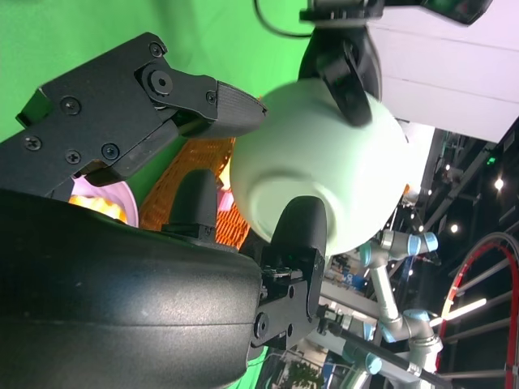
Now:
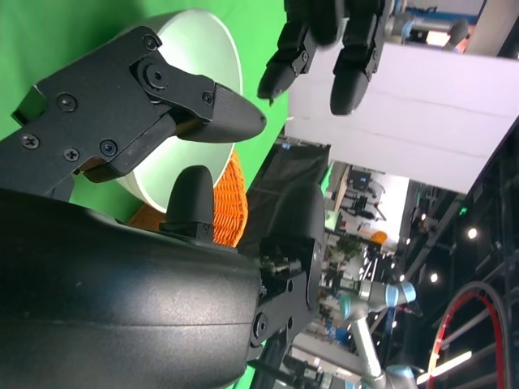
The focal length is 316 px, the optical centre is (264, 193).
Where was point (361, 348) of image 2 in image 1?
[379, 293]
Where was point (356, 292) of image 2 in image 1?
[378, 242]
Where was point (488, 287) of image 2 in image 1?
[510, 238]
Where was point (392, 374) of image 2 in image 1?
[408, 317]
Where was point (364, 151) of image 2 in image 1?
[390, 99]
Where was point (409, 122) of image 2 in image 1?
[441, 66]
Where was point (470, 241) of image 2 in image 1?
[496, 192]
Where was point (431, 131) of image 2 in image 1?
[464, 75]
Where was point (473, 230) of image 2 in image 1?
[500, 181]
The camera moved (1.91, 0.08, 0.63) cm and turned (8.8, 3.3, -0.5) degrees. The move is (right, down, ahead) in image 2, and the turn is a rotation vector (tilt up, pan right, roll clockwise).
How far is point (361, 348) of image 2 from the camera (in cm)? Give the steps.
Match in image 1: (379, 293)
Lens distortion: small
Without the rotation = (379, 293) rotated by (-8.8, -3.3, 0.5) degrees = (364, 348)
Disparity in x = 364 - 361 = 3 px, too small to triangulate
Depth by eye ~ 135.8 cm
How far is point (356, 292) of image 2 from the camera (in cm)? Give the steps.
Match in image 1: (378, 242)
Lens distortion: small
Without the rotation = (378, 242) rotated by (-8.8, -3.3, 0.5) degrees = (361, 293)
Disparity in x = 361 - 356 = 5 px, too small to triangulate
Depth by eye ~ 123.1 cm
